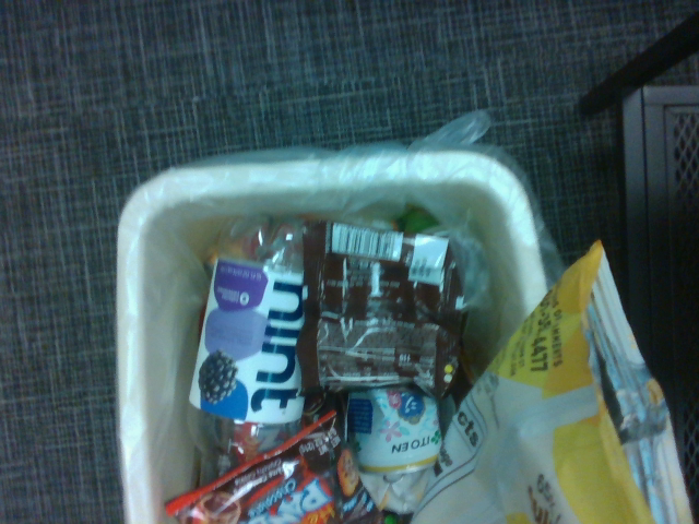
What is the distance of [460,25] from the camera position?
0.34 m

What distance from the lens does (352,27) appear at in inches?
13.61

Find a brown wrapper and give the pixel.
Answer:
(377,306)

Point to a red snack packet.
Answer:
(272, 487)
